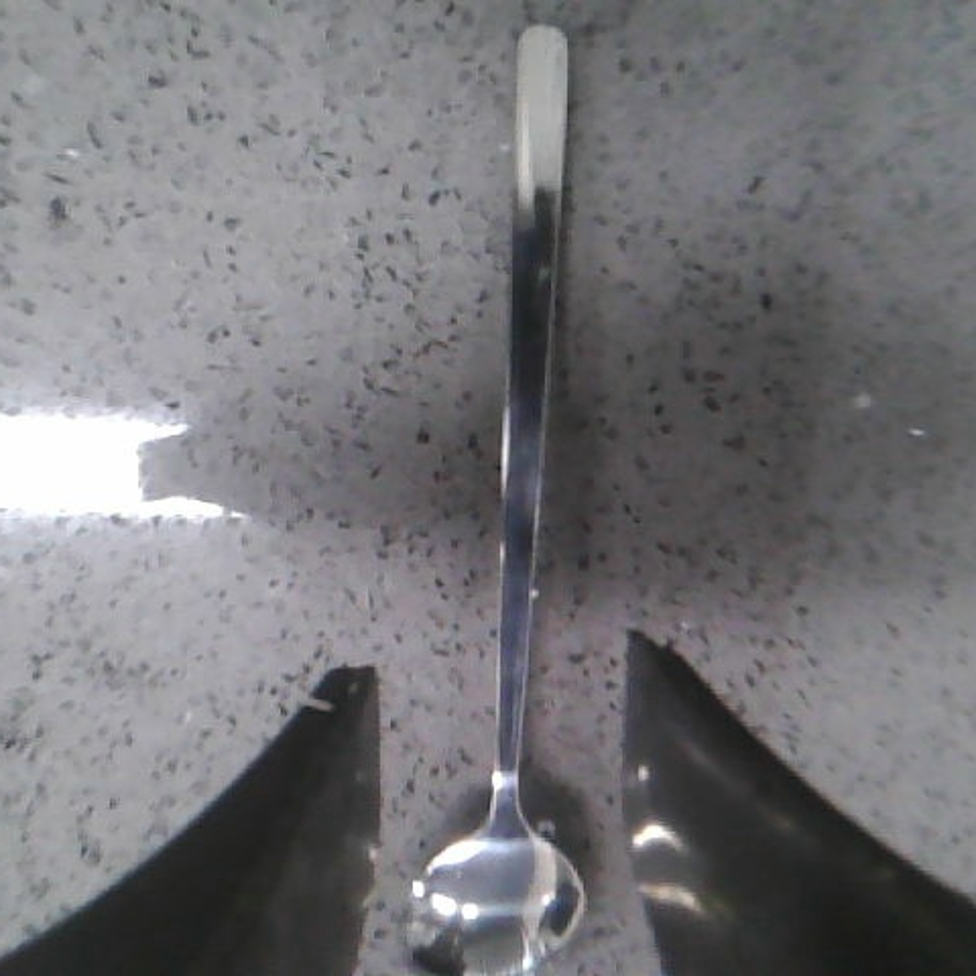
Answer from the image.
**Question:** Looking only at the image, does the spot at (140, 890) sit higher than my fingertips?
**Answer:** Nope.

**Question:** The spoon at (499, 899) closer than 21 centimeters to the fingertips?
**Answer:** Yep.

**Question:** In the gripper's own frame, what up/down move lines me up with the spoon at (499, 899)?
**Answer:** Down: 8.3 centimeters.

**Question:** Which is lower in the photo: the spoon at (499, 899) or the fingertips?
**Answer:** The spoon at (499, 899).

